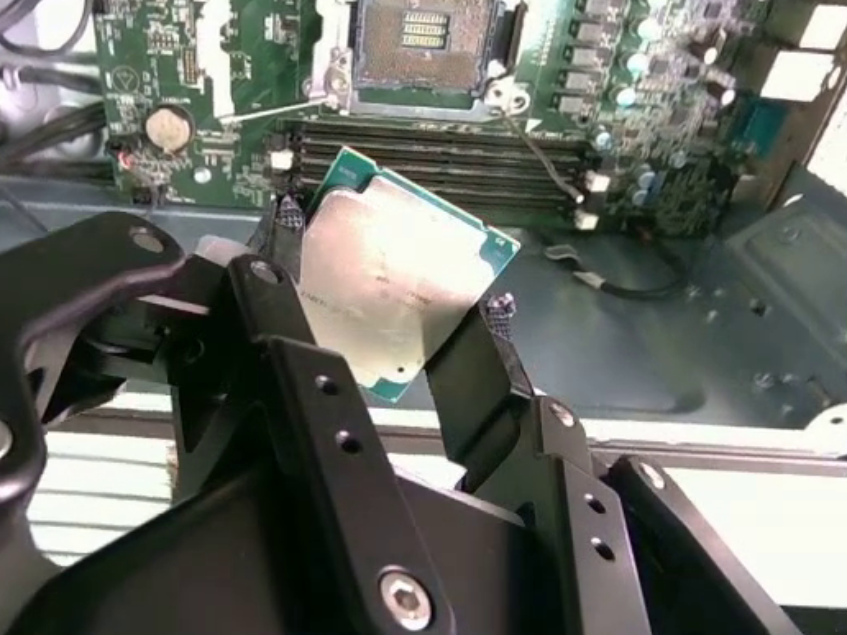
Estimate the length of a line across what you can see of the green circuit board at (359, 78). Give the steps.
Real span ≈ 28.1 cm
Endpoints: (104, 78), (736, 78)
Span in the image = 736 - 104 = 632 px
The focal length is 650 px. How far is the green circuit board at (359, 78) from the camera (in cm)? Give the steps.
Distance = focal length · real span / span in the image = 650 · 28.1 / 632 = 28.9 cm
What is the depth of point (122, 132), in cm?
30.7
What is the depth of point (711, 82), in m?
0.29
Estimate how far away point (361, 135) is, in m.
0.30
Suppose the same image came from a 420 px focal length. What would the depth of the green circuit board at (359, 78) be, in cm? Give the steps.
Distance = focal length · real span / span in the image = 420 · 28.1 / 632 = 18.7 cm
